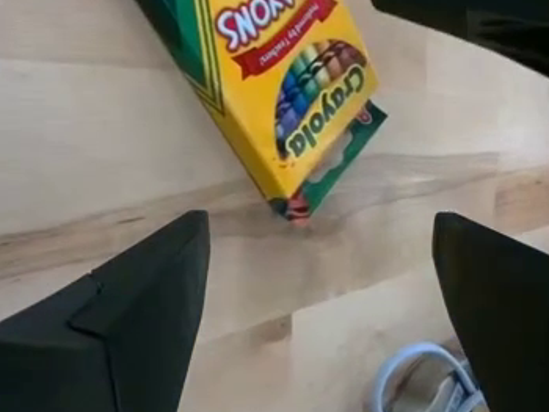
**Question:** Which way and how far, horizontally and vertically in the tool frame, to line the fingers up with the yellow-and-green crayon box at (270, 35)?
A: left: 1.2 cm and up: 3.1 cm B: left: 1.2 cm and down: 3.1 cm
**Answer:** A

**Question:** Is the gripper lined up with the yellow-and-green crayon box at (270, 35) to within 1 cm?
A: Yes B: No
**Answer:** B

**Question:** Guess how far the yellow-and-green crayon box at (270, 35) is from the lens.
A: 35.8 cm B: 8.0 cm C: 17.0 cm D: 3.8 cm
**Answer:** C

